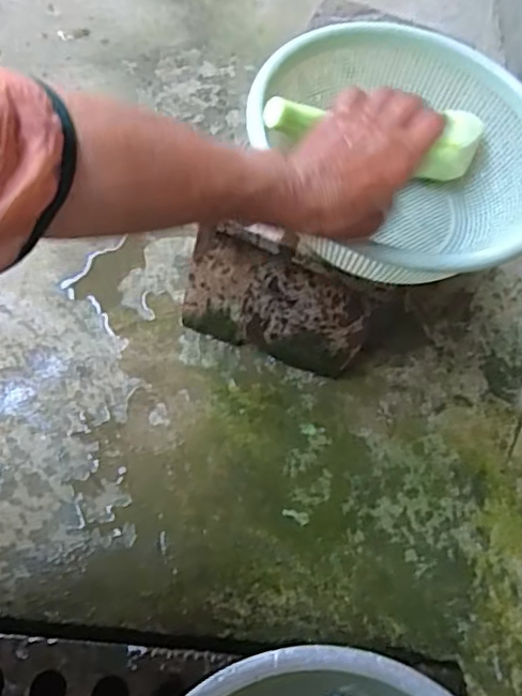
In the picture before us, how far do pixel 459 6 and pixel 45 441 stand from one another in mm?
1063

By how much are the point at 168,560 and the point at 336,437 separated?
0.217 metres

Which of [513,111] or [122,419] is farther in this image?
[122,419]

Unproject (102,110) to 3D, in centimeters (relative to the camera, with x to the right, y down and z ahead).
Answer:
(-8.0, -12.0, 31.6)

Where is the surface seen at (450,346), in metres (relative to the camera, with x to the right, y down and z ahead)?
(0.230, -0.001, 0.762)

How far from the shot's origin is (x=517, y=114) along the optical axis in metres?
0.587

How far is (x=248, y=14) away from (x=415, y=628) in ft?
3.312

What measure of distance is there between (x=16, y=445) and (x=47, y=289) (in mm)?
200

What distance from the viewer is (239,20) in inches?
43.07

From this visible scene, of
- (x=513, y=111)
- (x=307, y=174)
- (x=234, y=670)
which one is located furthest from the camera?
(x=513, y=111)

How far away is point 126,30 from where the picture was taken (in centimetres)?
102.0

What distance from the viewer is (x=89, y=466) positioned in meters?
0.634

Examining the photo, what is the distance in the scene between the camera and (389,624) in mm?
582

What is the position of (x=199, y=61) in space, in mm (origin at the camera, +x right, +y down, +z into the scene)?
(-99, -459, 1008)

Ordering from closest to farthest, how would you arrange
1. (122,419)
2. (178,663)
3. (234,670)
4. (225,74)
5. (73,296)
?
(234,670), (178,663), (122,419), (73,296), (225,74)

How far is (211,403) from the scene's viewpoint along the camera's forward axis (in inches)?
27.02

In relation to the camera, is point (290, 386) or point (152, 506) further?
point (290, 386)

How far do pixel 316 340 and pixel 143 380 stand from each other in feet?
0.640

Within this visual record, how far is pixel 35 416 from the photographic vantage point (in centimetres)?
65.6

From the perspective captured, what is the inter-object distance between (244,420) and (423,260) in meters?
0.287

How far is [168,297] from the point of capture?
2.500 feet

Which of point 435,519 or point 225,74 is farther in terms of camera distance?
point 225,74

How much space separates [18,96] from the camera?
0.911ft
